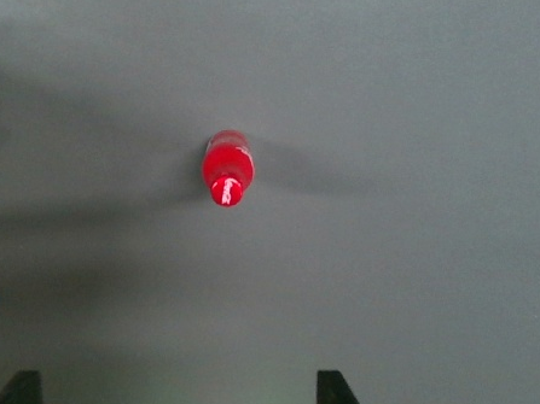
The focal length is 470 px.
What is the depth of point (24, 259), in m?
0.636
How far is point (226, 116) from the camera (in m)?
0.560
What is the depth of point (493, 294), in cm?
62.1
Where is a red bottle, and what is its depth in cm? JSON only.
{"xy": [226, 167], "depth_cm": 41.9}
